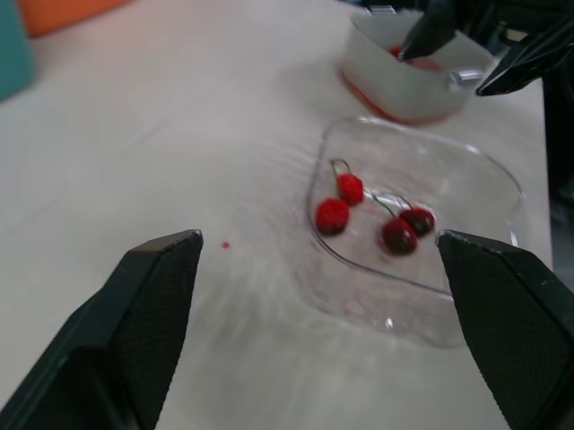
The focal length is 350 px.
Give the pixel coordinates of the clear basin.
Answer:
(395, 90)

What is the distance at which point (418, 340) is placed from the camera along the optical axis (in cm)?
24.5

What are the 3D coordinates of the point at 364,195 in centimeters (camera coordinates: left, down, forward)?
(-7.0, -1.8, 33.4)

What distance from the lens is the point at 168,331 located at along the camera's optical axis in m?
0.074

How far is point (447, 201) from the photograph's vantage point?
349 mm

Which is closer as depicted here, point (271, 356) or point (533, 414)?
point (533, 414)

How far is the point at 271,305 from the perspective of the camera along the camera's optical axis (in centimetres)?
24.3

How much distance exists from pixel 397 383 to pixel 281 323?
3.26 inches

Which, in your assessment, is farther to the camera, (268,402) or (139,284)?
(268,402)

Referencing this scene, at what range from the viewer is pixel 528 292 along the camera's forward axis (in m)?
0.065

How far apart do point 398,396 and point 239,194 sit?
0.191m

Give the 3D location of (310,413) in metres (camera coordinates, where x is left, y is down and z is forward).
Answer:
(-0.012, 0.115, 0.203)

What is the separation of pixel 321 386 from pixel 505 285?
171 mm

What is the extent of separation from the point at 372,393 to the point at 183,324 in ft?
0.572

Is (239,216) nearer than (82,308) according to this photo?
No

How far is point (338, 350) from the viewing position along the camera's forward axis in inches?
9.11

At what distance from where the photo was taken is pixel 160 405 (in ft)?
0.232

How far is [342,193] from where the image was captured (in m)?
0.316
